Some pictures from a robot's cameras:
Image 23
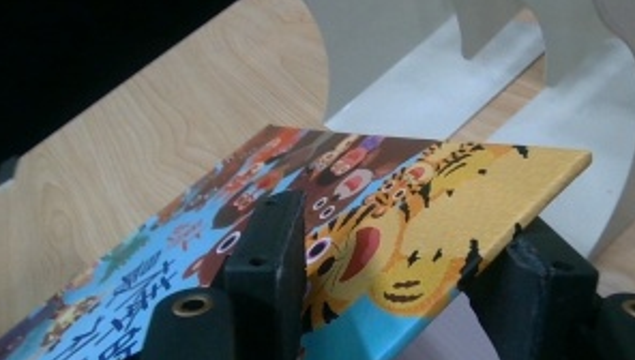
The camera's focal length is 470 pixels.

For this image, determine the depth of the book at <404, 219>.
Approximately 111 mm
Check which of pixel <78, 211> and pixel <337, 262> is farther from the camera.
Pixel <78, 211>
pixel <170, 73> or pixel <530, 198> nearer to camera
Pixel <530, 198>
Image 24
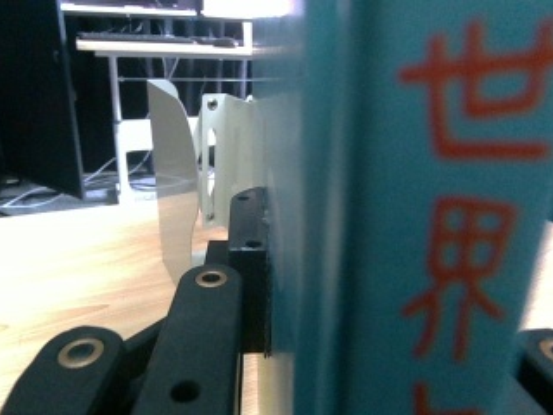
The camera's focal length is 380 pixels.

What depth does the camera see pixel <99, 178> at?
Approximately 1831 mm
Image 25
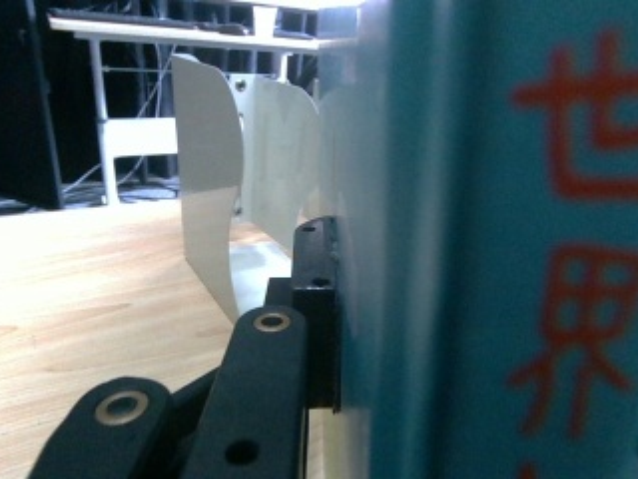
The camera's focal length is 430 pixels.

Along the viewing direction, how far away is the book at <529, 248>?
Approximately 41 mm
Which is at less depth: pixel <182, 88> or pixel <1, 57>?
Pixel <182, 88>
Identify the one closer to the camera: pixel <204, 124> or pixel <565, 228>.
Pixel <565, 228>
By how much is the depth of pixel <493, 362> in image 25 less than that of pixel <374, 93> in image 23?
272 mm
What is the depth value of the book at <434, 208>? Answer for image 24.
Approximately 42 mm
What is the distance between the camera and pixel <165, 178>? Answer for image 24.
Approximately 290 mm
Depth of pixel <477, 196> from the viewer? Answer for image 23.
Approximately 98 mm
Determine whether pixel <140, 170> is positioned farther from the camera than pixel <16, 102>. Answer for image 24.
Yes
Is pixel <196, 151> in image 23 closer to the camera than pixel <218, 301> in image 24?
No
